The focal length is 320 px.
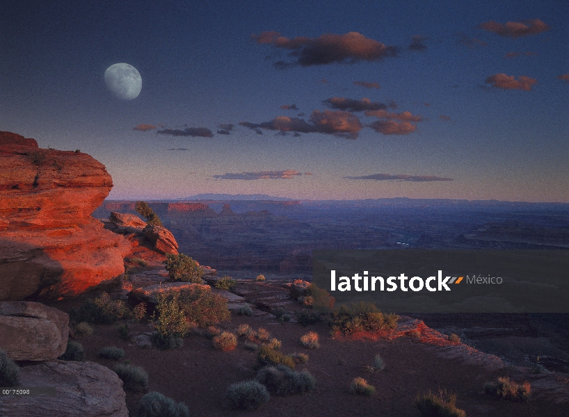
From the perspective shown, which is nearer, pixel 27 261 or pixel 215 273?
pixel 27 261

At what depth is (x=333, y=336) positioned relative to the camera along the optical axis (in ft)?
52.2

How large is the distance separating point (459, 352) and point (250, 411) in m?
10.7

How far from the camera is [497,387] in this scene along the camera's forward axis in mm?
10672

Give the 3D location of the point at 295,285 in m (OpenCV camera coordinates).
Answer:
(0.82, 5.49, 22.91)

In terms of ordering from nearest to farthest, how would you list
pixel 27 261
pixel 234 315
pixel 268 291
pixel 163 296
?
pixel 27 261 → pixel 163 296 → pixel 234 315 → pixel 268 291

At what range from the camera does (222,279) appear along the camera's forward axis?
23219 millimetres

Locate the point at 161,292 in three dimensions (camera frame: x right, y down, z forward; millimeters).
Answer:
(-5828, 3956, 15141)

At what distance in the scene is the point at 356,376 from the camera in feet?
38.4

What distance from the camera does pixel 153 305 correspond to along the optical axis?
48.3 ft

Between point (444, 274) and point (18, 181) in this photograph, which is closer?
point (18, 181)

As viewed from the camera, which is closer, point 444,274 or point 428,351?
point 428,351

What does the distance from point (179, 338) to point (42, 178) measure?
8643 millimetres

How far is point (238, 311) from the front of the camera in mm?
17969

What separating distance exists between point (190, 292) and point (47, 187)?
7.60 meters

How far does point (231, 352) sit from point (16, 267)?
8.56m

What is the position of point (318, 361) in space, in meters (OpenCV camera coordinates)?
(1.35, 6.15, 12.86)

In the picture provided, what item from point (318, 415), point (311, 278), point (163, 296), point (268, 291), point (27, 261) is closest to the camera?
point (318, 415)

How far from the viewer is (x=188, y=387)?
9891 millimetres

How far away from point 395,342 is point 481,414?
5940 millimetres

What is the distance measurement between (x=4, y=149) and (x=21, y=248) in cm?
471

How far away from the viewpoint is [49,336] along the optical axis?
7848mm

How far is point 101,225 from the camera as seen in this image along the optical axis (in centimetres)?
1641
